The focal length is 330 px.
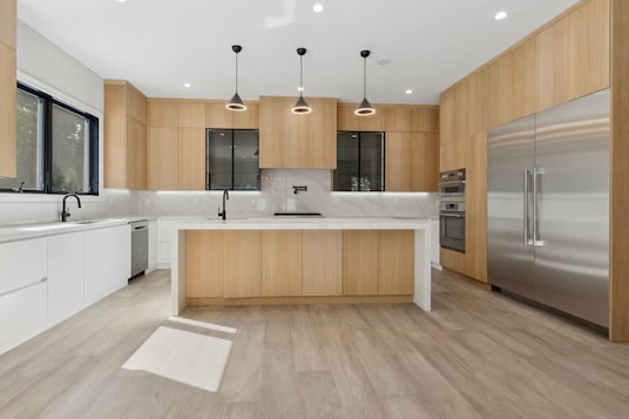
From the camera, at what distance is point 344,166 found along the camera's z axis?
629cm

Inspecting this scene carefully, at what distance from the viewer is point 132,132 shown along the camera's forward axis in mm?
5205

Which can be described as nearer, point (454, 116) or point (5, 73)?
point (5, 73)

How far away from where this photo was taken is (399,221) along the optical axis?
3.64m

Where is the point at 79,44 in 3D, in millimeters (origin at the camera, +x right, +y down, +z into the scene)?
(-2770, -1945, 3678)

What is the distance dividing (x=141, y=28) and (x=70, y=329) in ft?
10.1

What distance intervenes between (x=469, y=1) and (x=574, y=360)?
311 cm

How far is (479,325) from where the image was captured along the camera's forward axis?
127 inches

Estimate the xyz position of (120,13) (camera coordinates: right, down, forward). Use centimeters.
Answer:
(-190, -192, 307)

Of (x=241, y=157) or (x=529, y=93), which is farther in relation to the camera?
(x=241, y=157)

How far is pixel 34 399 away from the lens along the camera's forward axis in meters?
1.88

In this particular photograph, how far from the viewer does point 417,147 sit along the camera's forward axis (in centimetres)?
639

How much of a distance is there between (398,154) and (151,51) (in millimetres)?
4437

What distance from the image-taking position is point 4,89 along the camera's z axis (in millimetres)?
2692

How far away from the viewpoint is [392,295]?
386 centimetres

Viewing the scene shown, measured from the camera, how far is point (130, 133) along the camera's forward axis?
17.0ft

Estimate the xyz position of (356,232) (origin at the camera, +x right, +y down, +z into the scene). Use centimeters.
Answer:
(46, 26, 377)

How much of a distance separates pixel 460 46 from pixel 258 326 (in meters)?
3.91

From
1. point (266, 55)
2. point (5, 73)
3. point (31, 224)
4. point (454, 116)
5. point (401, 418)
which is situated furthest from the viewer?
point (454, 116)

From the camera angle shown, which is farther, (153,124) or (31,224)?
(153,124)

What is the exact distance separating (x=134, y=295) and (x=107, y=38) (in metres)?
3.05

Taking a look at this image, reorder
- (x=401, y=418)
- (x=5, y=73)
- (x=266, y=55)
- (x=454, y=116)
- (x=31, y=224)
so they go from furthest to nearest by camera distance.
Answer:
(x=454, y=116), (x=266, y=55), (x=31, y=224), (x=5, y=73), (x=401, y=418)

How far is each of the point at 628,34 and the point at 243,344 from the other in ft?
13.5
